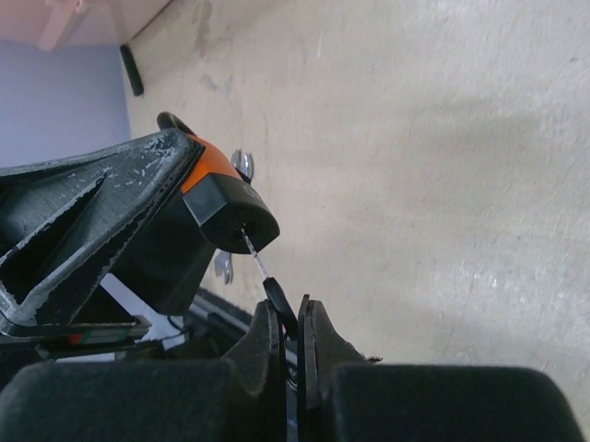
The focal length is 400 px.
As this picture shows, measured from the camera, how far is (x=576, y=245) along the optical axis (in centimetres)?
19.2

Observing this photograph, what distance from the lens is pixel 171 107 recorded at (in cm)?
52.2

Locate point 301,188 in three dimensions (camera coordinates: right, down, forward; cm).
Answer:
(0.6, -2.8, 34.7)

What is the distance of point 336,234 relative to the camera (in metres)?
0.324

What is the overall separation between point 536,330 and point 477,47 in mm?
156

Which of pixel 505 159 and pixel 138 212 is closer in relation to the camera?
pixel 138 212

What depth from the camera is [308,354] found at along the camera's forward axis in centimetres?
8.5

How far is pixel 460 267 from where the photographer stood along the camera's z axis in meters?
0.243

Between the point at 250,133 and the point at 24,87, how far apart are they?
42.2 centimetres

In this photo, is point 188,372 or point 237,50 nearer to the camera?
point 188,372

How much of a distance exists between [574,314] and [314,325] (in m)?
0.166

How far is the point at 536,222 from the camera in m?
0.205

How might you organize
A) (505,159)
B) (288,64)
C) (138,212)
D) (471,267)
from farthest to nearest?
1. (288,64)
2. (471,267)
3. (505,159)
4. (138,212)

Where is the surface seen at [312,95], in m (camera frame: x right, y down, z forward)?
(0.014, -0.099, 0.315)

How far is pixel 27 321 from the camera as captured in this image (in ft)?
0.418

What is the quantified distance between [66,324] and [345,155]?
216 millimetres

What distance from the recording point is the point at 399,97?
0.835 feet

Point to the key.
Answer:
(255,257)
